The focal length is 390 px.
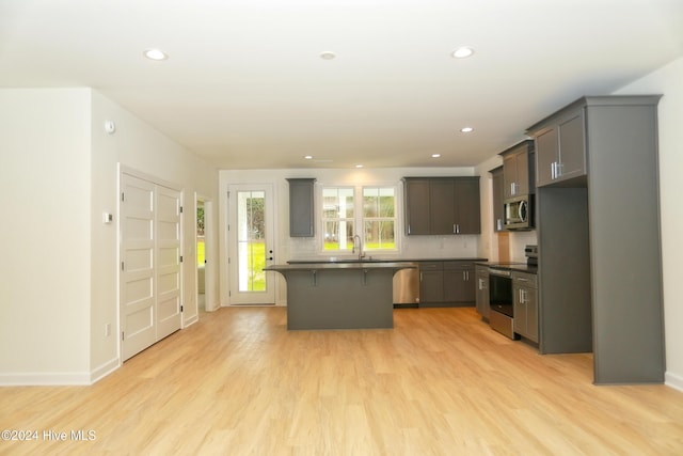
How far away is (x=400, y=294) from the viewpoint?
7.13 meters

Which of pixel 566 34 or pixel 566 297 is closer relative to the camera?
pixel 566 34

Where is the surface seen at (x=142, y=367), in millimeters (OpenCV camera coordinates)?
(-2010, 1412, 3938)

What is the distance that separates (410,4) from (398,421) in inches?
106

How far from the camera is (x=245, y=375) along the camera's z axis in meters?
3.69

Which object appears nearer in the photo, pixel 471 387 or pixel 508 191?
pixel 471 387

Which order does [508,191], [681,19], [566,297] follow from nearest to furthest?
[681,19]
[566,297]
[508,191]

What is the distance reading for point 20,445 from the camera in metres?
2.46

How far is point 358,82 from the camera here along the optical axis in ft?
11.4

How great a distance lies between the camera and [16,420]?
281 centimetres

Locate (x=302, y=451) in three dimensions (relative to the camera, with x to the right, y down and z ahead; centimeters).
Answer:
(-24, 135, 235)

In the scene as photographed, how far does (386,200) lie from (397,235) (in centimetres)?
73

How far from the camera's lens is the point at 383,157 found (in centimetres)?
668

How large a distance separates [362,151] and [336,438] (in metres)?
4.50

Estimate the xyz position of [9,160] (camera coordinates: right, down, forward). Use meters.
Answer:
(-2.98, -0.60, 3.50)

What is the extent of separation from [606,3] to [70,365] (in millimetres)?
4912

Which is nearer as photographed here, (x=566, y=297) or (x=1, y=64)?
(x=1, y=64)

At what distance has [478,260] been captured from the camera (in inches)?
283

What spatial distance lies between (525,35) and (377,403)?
2874 millimetres

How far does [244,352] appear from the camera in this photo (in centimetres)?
444

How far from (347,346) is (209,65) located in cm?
329

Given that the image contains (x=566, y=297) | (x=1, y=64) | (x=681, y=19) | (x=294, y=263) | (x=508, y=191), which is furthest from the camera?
(x=294, y=263)

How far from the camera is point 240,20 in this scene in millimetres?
2461
